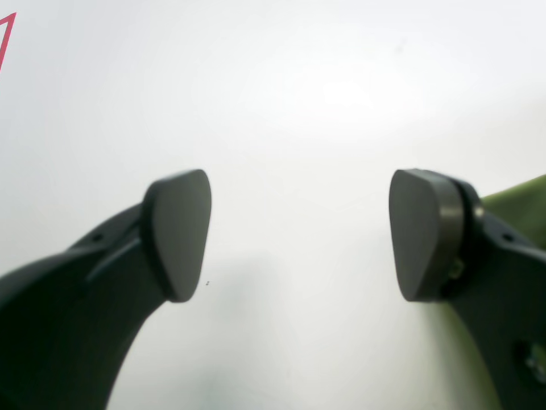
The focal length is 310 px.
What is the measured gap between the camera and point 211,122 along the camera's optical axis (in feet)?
0.85

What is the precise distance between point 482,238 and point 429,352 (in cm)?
13.2

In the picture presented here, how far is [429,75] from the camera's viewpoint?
215mm

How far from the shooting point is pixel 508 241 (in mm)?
66

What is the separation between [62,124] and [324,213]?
0.854ft

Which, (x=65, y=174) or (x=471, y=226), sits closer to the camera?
(x=471, y=226)

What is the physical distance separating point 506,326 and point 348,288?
13.0 centimetres

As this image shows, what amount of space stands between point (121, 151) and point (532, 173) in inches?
12.09

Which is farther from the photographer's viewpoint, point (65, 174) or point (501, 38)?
point (65, 174)

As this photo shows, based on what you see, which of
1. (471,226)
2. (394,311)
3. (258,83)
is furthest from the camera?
(258,83)

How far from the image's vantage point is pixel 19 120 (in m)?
0.33

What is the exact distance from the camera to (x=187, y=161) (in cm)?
25.4

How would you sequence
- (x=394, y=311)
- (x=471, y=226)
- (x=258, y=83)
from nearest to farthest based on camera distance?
(x=471, y=226), (x=394, y=311), (x=258, y=83)

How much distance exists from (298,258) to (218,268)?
57 mm

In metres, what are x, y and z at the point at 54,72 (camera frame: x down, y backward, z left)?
(-0.131, -0.332, 0.214)

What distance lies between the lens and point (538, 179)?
17.2 centimetres

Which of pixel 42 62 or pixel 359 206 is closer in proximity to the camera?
pixel 359 206

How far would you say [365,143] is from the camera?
0.21 meters

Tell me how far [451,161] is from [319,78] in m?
0.12

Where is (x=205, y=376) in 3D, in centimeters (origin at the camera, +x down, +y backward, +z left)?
(11.0, -20.3, 4.3)

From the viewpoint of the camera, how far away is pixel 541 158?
17.7 cm

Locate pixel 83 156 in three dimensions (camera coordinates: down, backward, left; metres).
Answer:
(-0.042, -0.288, 0.162)

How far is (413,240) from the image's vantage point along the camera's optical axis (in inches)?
3.23
